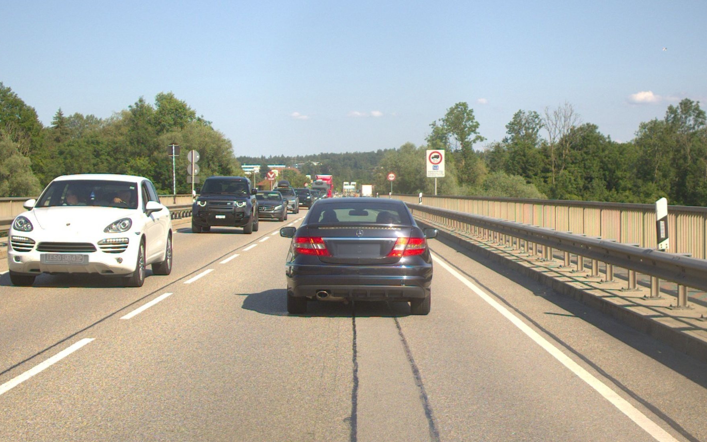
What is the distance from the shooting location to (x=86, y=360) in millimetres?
11568

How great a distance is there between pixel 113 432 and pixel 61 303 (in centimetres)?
892

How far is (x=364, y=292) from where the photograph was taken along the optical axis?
1482 cm

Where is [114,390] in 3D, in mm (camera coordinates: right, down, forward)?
(-1738, 1220, 9983)

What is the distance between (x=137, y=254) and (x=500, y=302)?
18.9 feet

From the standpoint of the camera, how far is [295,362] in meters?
11.6

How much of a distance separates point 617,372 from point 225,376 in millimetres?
3148

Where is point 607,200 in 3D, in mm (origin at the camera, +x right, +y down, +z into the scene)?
(4914, -395, 26530)

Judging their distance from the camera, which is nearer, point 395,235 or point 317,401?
point 317,401

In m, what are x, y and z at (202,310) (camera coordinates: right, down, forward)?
(-1.78, 1.04, 16.21)

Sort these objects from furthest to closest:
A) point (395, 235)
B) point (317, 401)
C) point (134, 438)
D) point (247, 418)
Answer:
point (395, 235), point (317, 401), point (247, 418), point (134, 438)

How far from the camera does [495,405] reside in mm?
9393

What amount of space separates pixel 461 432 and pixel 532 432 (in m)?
0.44

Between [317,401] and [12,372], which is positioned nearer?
[317,401]

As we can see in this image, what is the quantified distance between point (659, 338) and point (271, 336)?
3.82m

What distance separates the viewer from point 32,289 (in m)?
18.9

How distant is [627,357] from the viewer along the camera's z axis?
12042 millimetres

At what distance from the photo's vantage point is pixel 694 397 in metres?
9.78

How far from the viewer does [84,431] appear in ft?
26.9

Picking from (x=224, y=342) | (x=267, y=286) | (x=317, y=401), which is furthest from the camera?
(x=267, y=286)

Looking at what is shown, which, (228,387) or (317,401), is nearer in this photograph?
(317,401)

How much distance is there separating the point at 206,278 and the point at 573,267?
19.2ft

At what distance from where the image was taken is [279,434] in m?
8.24
